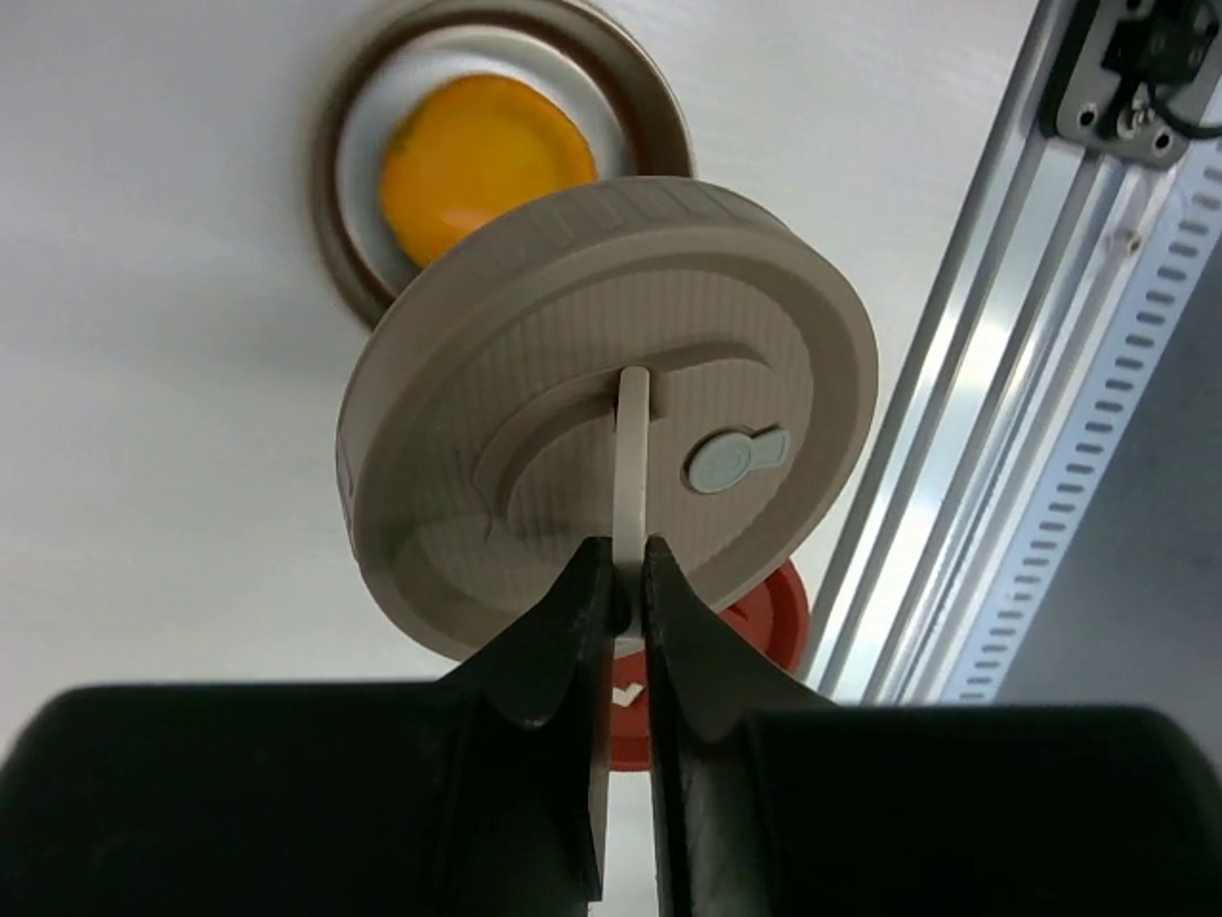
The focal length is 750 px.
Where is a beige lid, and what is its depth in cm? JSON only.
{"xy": [478, 419], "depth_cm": 13.3}
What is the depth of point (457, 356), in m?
0.12
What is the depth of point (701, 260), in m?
0.13
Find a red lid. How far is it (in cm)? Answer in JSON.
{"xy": [770, 616], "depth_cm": 28.7}
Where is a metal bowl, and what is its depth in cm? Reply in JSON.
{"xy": [558, 46], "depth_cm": 22.8}
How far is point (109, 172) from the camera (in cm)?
22.4
